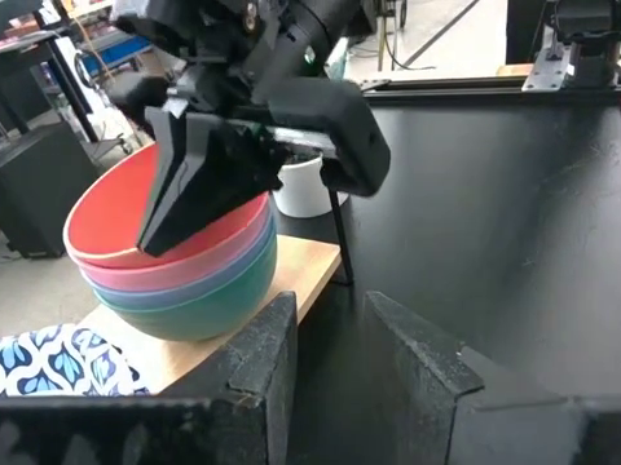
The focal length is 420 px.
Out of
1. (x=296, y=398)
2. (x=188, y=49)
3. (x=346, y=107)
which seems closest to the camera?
(x=346, y=107)

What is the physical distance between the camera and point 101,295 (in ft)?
0.881

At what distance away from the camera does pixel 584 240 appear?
39.6 centimetres

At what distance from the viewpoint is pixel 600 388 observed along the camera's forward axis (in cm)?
28.4

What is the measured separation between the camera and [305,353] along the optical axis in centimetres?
35.7

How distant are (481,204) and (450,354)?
1.435ft

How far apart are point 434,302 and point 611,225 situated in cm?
19.1

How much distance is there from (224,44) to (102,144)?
11.912 ft

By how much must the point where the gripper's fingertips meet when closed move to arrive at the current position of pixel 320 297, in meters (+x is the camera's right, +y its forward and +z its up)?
(0.004, 0.298, -0.043)

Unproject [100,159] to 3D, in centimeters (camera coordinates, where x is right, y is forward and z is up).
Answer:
(-162.8, 316.4, 56.4)

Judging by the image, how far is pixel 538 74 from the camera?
0.668 m

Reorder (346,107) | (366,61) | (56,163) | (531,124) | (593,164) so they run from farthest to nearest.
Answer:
(366,61), (56,163), (531,124), (593,164), (346,107)

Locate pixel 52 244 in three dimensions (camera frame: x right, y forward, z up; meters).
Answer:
(-1.412, 2.215, -0.068)

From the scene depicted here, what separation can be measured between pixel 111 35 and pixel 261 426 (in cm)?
502.6

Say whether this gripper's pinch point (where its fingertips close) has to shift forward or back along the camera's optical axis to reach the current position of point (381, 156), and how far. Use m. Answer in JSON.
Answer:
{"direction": "forward", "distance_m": 0.078}

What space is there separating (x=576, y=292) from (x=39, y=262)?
2.555 meters

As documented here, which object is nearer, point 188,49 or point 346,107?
point 346,107

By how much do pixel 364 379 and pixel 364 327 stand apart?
0.172 feet

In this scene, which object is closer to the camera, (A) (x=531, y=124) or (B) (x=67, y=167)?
(A) (x=531, y=124)

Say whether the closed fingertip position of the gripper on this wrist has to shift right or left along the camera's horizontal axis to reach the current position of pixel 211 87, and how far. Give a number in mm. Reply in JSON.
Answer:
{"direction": "left", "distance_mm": 55}

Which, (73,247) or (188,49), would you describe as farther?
(73,247)

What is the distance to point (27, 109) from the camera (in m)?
3.267

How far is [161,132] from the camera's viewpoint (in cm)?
23.0

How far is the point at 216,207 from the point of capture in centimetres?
23.2

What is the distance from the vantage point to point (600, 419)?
0.036 metres

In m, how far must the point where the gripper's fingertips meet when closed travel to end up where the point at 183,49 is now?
0.150

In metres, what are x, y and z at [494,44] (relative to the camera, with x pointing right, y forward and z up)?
(1.480, 3.439, 1.516)
